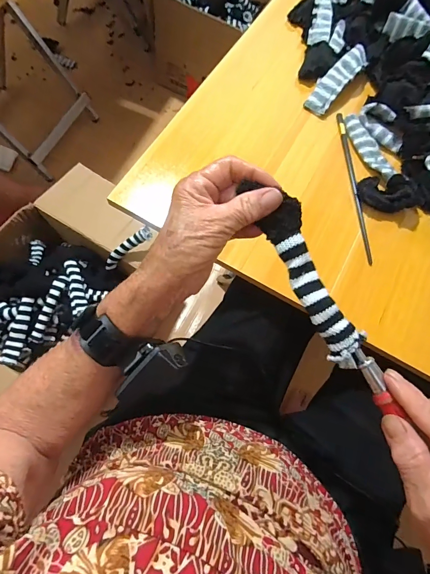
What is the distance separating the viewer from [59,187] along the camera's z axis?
28.51 inches

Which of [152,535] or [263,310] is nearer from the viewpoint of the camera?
[152,535]

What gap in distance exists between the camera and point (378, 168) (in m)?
0.449

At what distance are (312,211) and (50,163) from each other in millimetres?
866

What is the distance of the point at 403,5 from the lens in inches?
19.91

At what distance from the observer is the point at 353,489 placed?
370 millimetres

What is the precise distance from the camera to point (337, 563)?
28.2 cm

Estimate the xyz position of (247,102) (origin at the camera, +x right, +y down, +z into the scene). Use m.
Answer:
(0.048, -0.271, 0.492)

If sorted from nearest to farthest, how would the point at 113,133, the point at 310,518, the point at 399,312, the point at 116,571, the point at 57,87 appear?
1. the point at 116,571
2. the point at 310,518
3. the point at 399,312
4. the point at 113,133
5. the point at 57,87

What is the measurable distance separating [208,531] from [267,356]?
22.5 centimetres

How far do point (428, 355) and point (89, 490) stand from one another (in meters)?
0.367

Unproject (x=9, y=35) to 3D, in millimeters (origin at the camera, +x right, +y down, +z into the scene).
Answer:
(-705, -862, 1146)

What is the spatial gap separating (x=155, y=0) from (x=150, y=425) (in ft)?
3.719

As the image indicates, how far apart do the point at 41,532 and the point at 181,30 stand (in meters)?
1.234

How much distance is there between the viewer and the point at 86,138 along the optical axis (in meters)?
1.073

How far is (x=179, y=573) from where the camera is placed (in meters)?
0.201

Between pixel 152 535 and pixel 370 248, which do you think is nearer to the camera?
pixel 152 535

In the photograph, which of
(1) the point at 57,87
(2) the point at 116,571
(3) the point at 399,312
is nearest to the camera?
(2) the point at 116,571

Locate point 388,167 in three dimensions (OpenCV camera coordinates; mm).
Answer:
(236, -163, 454)

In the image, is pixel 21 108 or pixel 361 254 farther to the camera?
pixel 21 108

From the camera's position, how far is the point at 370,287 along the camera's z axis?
402 millimetres

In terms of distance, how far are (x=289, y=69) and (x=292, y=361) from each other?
45.1cm

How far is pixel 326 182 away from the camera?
45.2cm
